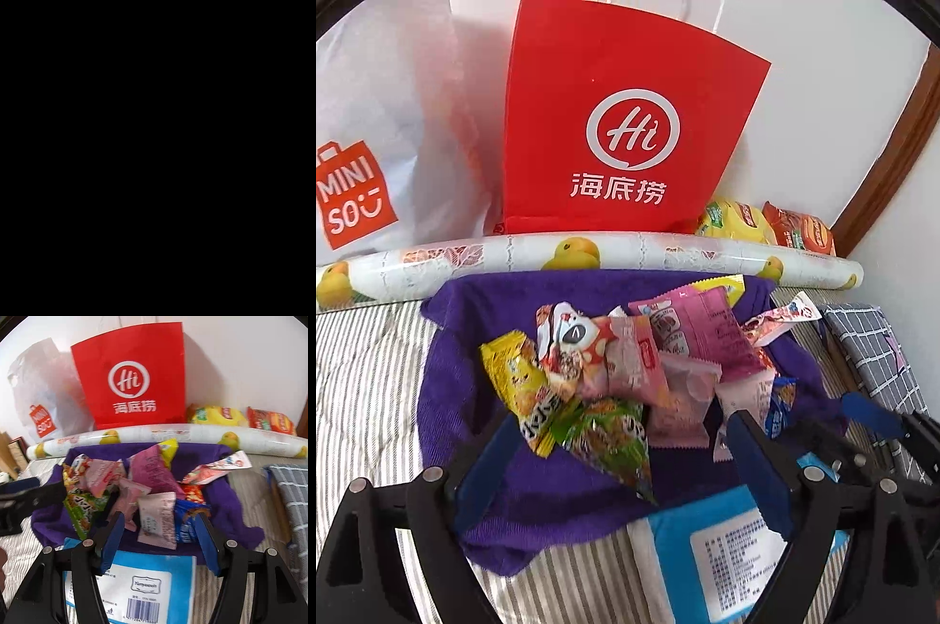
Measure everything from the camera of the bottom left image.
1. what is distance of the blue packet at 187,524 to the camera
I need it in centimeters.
17.0
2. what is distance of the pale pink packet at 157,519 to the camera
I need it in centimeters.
17.5
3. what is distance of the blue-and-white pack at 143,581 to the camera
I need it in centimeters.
10.6
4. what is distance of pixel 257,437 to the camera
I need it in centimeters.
25.1
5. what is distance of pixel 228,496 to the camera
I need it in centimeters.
18.6
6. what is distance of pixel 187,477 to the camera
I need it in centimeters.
22.2
